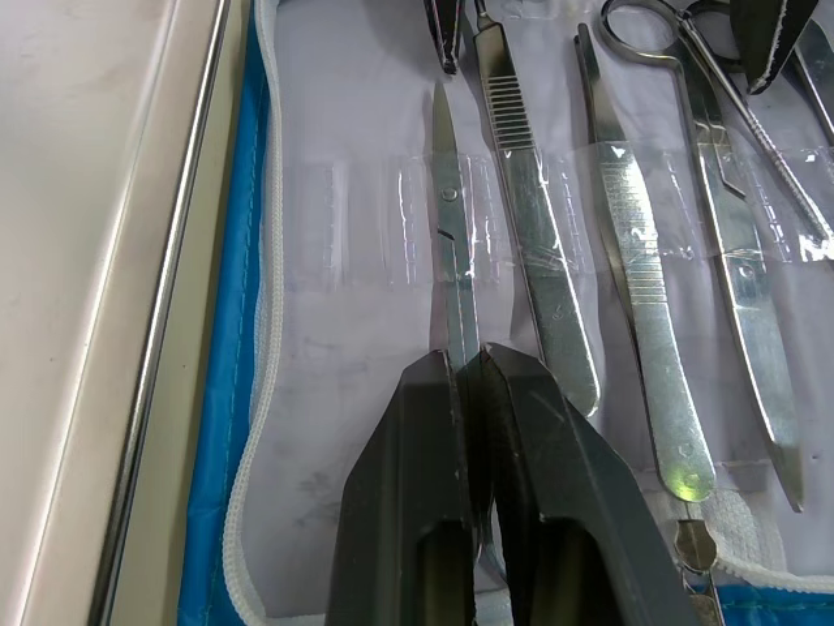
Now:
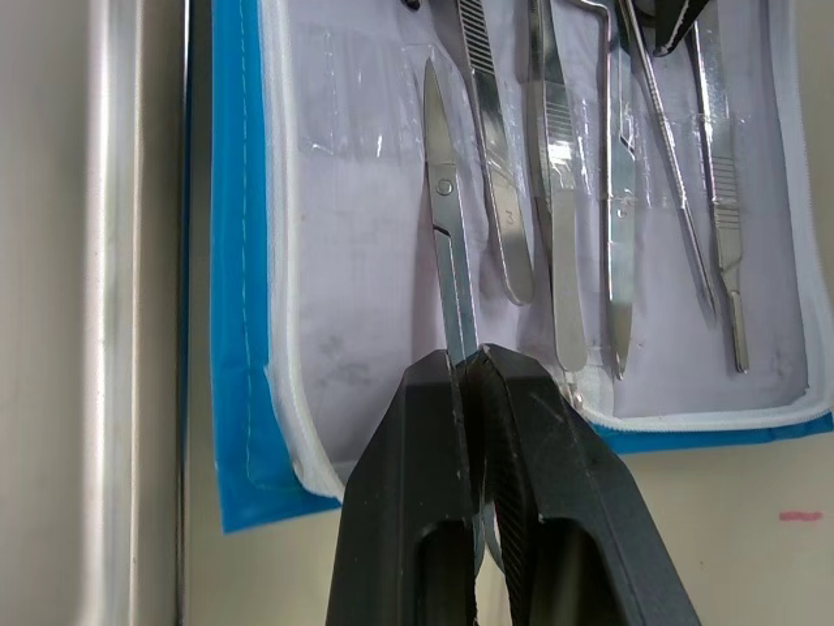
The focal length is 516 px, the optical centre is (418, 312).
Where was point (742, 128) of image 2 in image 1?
out of view
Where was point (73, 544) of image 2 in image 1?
out of view
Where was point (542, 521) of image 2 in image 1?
on the gripper
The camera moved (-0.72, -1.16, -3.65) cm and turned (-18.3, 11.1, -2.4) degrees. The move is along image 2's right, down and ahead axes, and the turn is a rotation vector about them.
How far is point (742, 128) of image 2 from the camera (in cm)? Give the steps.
Match in image 1: out of view, so can't triangulate
Estimated depth ≈ 16.7 cm
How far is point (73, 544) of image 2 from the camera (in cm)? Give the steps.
Match in image 1: out of view, so can't triangulate
Estimated depth ≈ 12.6 cm
